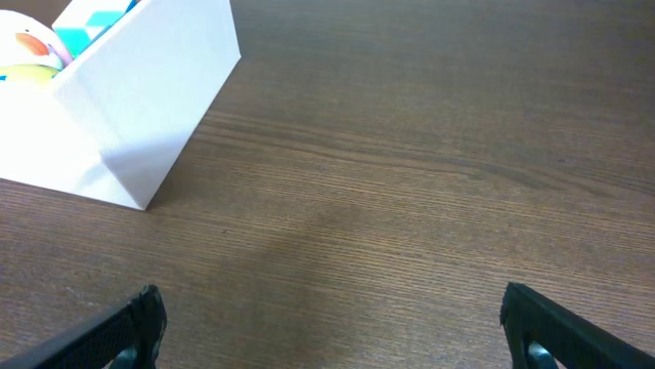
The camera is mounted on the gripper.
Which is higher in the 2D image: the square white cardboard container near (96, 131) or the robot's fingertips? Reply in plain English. In the 2D image, the square white cardboard container near (96, 131) appears higher than the robot's fingertips.
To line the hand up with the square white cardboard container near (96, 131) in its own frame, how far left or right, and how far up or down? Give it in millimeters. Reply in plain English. To line the gripper up with the square white cardboard container near (96, 131) in its own frame, it should move 120 millimeters to the left and 24 millimeters up.
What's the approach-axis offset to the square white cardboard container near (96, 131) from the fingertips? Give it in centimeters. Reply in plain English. In the gripper's forward direction, the gap from the tips to the square white cardboard container near (96, 131) measures 9.6 centimeters.
